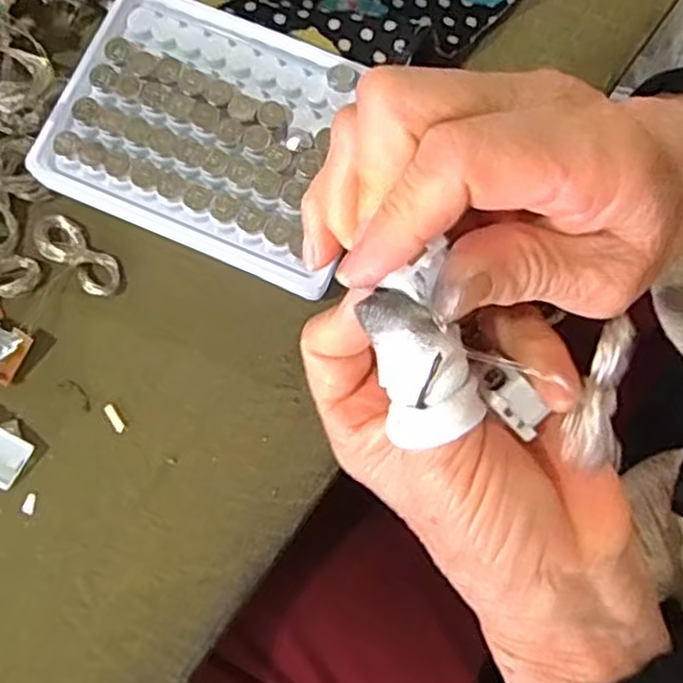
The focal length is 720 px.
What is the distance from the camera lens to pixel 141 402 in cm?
28.8

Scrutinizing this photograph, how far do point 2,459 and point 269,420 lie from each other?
105 mm

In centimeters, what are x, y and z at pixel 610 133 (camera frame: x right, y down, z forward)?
(6.7, -5.2, 17.7)

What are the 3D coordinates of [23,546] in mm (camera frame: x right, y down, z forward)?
(-122, 78, 278)

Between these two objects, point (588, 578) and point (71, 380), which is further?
point (71, 380)

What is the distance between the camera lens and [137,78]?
0.926 ft

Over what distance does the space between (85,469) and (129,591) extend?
0.161 ft

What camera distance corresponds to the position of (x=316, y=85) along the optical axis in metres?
0.288

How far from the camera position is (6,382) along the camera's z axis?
286mm

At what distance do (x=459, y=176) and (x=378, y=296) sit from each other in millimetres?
39

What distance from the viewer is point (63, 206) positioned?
297 millimetres

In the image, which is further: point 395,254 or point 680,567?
point 680,567

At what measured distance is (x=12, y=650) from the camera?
27.2 centimetres

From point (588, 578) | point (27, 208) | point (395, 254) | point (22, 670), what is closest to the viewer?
point (395, 254)

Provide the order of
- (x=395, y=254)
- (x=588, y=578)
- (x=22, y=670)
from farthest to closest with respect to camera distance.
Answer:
(x=22, y=670) → (x=588, y=578) → (x=395, y=254)

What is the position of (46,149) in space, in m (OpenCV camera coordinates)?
(-0.119, -0.078, 0.283)

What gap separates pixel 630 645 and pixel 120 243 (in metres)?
0.236

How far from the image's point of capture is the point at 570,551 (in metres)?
0.212

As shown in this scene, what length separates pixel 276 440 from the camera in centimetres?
28.6

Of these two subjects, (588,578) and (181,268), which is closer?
(588,578)

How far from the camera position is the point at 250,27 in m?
0.290

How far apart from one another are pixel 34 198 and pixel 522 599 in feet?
0.795

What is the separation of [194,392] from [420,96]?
161mm
